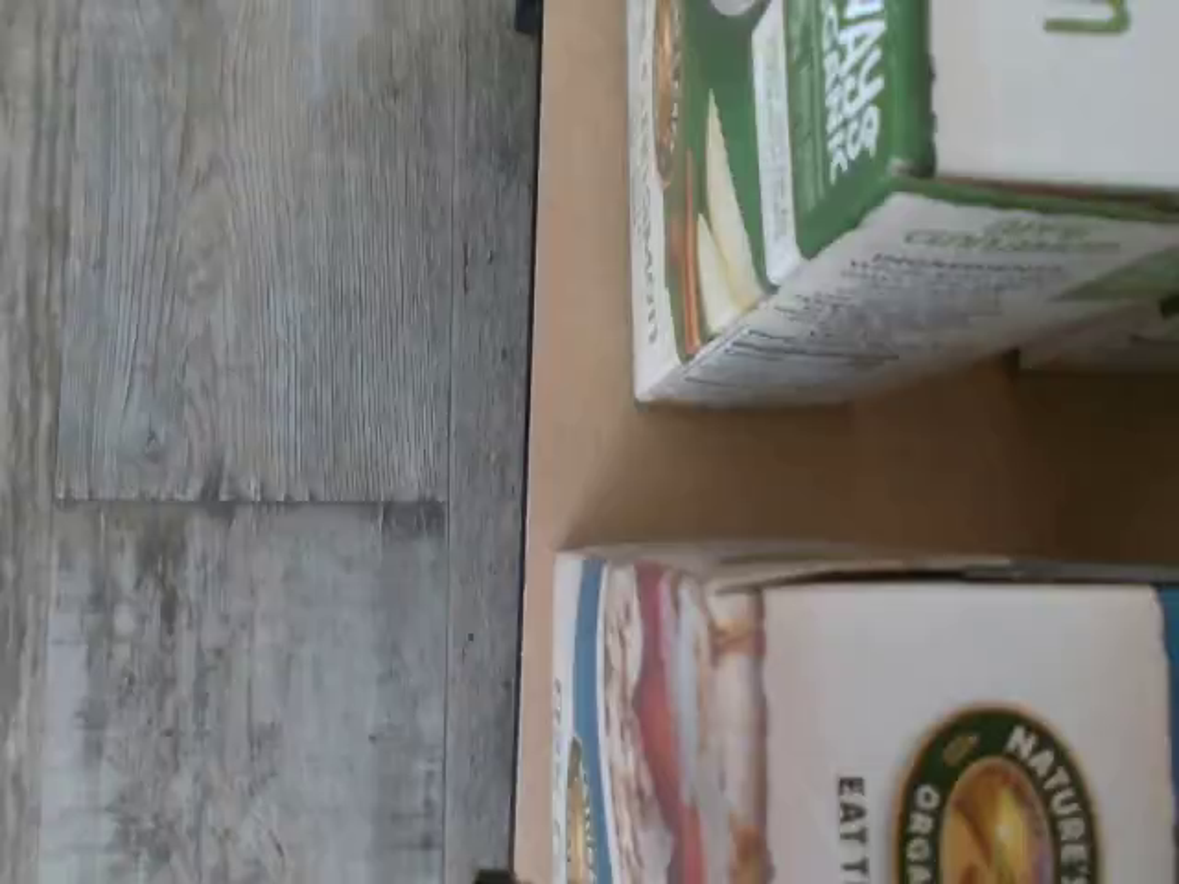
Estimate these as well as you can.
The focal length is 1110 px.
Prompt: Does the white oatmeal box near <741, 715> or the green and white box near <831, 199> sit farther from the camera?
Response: The green and white box is more distant.

